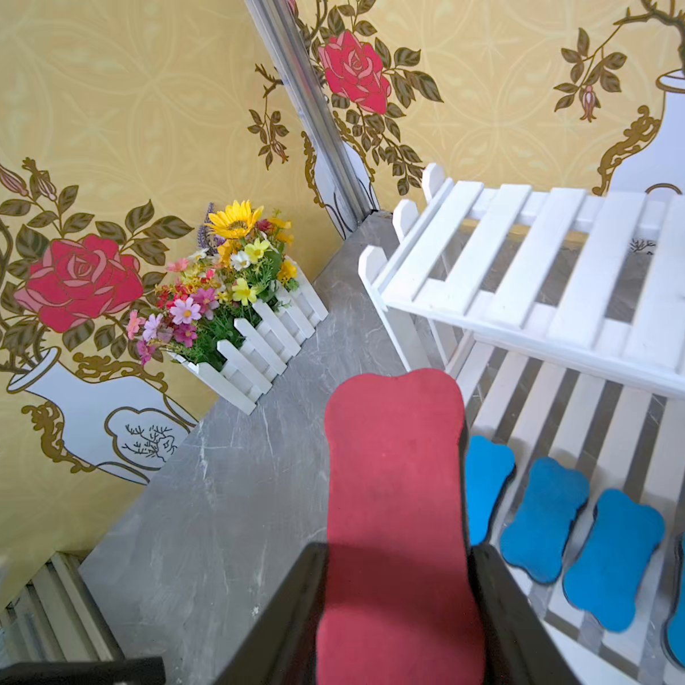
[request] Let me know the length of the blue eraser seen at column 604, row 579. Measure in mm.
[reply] About 66mm.
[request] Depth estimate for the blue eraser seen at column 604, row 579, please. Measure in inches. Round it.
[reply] About 9in.
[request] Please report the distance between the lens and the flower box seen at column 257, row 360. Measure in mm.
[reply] About 569mm.
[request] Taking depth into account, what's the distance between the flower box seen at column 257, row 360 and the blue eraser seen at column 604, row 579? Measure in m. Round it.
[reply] About 0.48m.
